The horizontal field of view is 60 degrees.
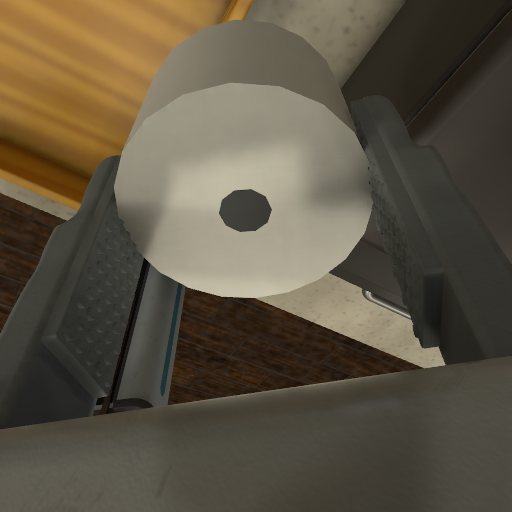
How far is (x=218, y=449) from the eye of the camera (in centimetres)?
4.6

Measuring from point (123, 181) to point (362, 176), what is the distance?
6.0 cm

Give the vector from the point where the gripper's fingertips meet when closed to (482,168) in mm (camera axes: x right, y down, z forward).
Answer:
(135, -16, 116)

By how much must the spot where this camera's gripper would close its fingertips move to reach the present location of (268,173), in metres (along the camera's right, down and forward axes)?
(0.007, 0.014, -0.032)

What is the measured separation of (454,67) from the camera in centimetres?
24.4

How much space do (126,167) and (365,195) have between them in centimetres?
6.1

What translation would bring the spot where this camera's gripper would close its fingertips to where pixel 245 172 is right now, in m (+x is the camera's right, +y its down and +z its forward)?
(0.001, 0.014, -0.032)

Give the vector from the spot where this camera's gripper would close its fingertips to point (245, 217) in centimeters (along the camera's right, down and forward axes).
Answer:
(0.1, 2.4, -2.3)

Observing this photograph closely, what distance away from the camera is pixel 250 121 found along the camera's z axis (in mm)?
101

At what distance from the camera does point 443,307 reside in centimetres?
7.8

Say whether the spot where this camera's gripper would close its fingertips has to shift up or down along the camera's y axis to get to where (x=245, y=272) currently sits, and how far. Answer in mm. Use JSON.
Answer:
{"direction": "down", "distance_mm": 39}

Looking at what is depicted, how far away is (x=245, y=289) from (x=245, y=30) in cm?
7.5

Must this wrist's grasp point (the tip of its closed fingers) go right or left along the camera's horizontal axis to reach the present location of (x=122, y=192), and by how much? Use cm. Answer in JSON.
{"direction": "left", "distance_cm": 3.1}

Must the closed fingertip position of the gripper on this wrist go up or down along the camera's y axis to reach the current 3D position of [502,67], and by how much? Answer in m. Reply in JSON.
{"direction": "up", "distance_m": 0.059}

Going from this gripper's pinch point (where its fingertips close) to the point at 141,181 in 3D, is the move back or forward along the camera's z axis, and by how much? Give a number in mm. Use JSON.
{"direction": "back", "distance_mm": 31}

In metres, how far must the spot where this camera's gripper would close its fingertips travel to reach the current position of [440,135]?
0.149

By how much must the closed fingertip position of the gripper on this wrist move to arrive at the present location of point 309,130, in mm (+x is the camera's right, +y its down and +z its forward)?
(16, 5, -39)

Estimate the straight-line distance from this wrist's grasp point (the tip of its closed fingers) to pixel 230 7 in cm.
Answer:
22.8

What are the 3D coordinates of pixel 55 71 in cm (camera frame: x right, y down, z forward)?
(-16.2, -14.9, 35.9)

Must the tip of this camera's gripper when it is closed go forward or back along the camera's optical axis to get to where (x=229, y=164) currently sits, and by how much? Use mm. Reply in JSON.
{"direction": "back", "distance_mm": 33}
